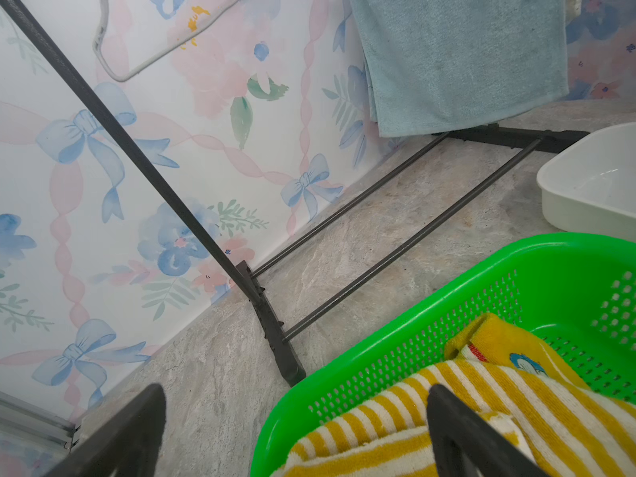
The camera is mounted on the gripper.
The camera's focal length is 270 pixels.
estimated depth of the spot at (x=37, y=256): 403mm
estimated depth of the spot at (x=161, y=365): 491mm
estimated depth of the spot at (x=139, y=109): 428mm
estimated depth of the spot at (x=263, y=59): 515mm
